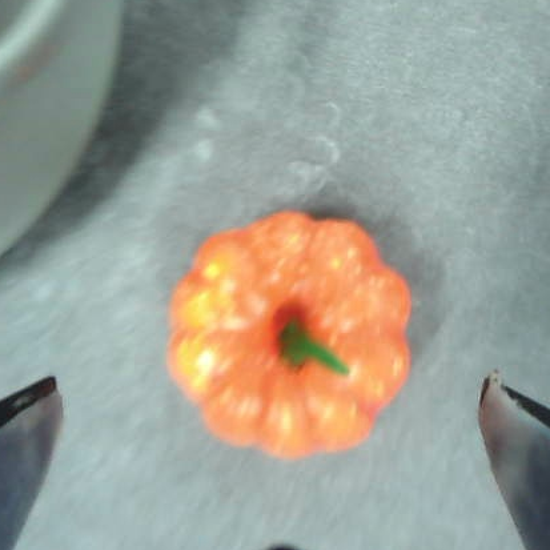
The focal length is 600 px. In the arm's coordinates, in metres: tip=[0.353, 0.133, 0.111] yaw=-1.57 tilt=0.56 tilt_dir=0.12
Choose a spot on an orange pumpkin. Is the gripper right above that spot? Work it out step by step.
Orange pumpkin: at (290, 353)
Spot straight below the gripper: (283, 393)
Error right in the image ≈ 0.002 m
Error up in the image ≈ 0.012 m
Image right, in the arm's axes = (cos(yaw), sin(yaw)) = (cos(-1.57), sin(-1.57)) = (0.001, -1.000)
Image up, in the arm's axes = (-sin(yaw), cos(yaw)) = (1.000, 0.001)
Move = error right * image right + error up * image up = 0.002 * (0.001, -1.000) + 0.012 * (1.000, 0.001) = (0.012, -0.002) m
Target = tip + move = (0.353, 0.133) + (0.012, -0.002) = (0.365, 0.131) m
Distance to move = sqrt(0.012^2 + (-0.002)^2) = 0.012 m
Lined up (within 0.02 m)? 0.012 < 0.02, so yes
